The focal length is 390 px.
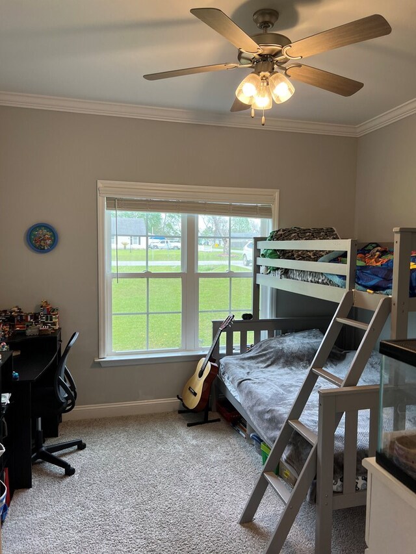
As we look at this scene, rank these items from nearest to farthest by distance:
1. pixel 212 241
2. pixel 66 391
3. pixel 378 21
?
pixel 378 21, pixel 66 391, pixel 212 241

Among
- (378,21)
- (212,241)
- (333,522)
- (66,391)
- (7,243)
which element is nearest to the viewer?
(378,21)

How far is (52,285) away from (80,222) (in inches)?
22.1

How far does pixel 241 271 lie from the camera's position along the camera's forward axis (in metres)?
3.70

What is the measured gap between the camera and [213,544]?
1.91m

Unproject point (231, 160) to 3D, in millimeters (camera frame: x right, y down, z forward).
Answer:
(207, -1042, 3482)

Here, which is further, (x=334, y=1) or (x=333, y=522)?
(x=333, y=522)

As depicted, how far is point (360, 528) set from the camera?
201cm

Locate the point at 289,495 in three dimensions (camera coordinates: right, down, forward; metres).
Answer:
(0.38, 1.01, 1.80)

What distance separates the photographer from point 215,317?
3645 millimetres

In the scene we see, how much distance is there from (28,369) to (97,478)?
0.83 meters

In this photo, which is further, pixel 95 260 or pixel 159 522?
pixel 95 260

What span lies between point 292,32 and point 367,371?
2.30 metres

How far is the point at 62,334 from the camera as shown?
10.5 ft

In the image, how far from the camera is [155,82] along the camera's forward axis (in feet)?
8.86

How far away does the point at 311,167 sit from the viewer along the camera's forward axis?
12.1 ft

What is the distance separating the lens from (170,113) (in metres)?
3.27

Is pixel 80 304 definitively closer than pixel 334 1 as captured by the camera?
No

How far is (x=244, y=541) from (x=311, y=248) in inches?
65.3

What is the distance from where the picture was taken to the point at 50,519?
210 cm

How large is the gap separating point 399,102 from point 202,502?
3161 millimetres

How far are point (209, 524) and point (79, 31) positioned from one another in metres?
2.69

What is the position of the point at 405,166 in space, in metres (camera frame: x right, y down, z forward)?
(1.62, -0.91, 3.19)
